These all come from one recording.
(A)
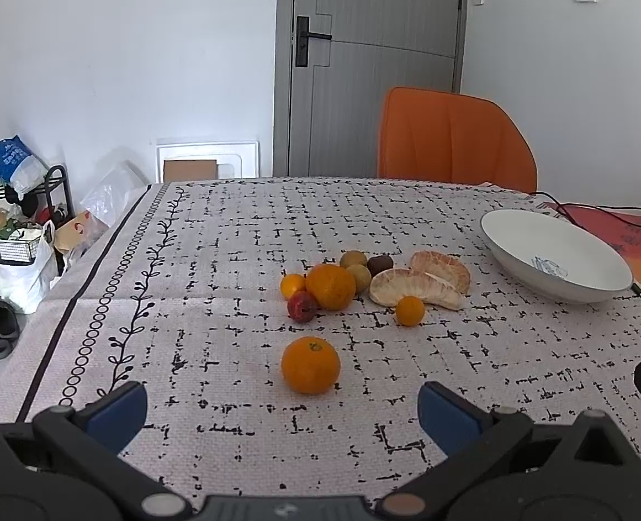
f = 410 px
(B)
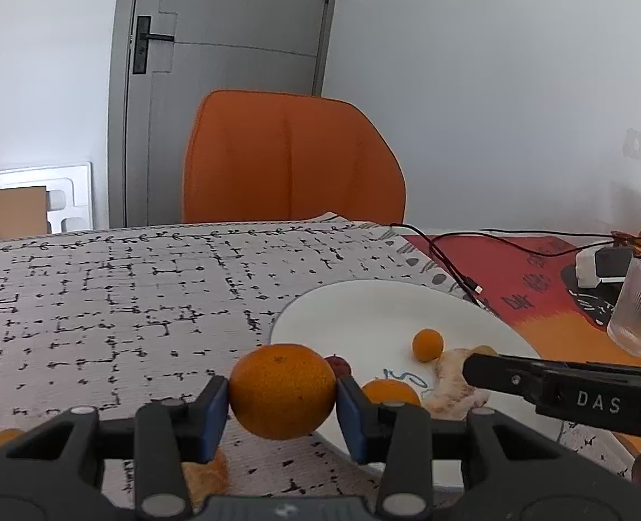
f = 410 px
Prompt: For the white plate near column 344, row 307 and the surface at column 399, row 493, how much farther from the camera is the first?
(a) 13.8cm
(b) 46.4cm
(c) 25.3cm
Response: c

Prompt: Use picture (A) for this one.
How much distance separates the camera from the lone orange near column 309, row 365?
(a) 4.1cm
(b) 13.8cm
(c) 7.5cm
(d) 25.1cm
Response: d

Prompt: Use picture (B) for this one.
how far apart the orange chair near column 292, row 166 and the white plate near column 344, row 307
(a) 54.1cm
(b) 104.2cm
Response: a

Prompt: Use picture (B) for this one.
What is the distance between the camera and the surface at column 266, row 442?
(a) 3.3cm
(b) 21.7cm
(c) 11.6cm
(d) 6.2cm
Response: b

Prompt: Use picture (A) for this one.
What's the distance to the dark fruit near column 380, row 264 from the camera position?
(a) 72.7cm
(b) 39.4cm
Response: b

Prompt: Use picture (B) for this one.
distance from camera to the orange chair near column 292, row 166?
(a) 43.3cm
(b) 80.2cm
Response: b

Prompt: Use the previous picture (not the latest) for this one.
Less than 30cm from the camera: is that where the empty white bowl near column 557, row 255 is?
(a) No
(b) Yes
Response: a

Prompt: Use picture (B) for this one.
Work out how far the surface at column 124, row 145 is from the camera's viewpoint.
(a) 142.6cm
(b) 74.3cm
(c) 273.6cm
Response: a

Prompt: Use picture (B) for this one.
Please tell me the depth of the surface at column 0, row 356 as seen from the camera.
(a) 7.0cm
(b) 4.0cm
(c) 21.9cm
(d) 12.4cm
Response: c

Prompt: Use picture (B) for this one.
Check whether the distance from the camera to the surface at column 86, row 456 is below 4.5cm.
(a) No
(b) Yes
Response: a

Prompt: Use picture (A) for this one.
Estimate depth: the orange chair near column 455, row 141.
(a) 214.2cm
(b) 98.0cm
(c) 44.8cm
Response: b

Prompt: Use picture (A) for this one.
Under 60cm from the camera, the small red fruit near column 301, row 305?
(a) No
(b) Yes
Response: b

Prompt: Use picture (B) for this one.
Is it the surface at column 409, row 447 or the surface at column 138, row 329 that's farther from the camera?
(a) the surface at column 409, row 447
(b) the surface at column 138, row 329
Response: b

